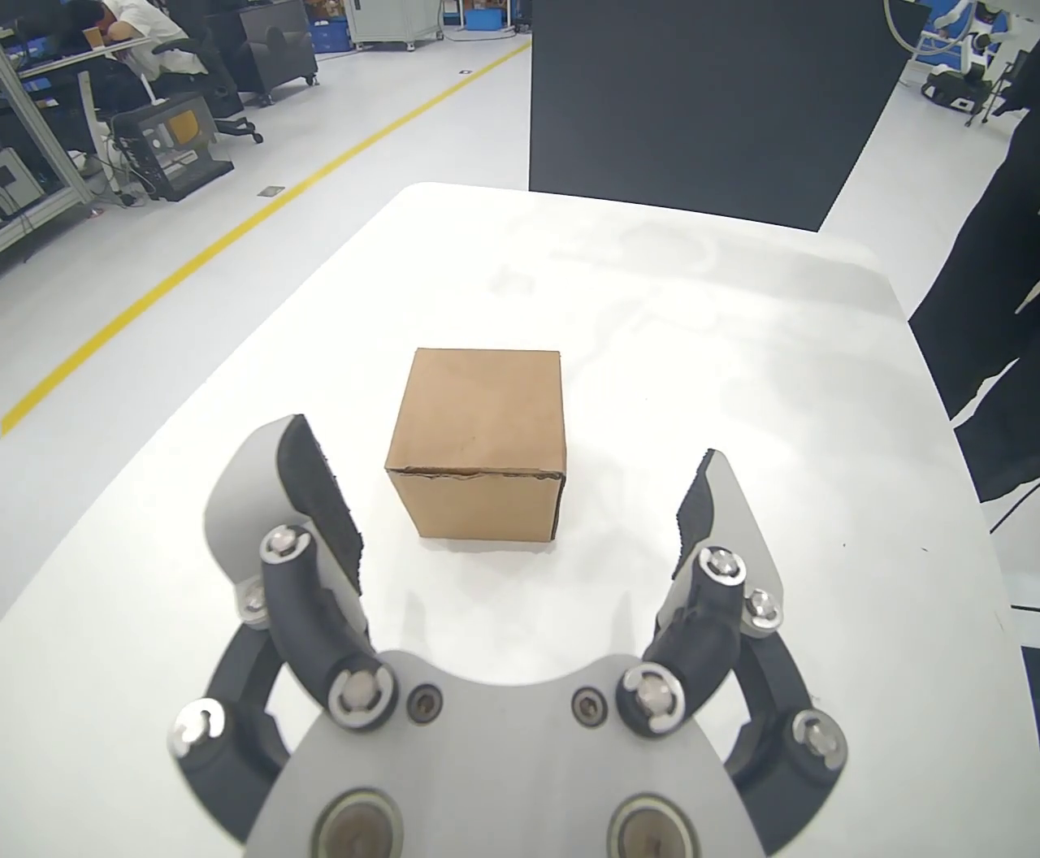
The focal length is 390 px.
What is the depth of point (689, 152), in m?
0.849
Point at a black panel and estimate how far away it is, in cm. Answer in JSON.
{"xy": [699, 106], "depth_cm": 77.9}
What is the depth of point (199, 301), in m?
1.497
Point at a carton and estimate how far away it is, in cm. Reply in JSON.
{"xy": [479, 443], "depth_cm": 18.1}
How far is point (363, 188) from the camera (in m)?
2.054
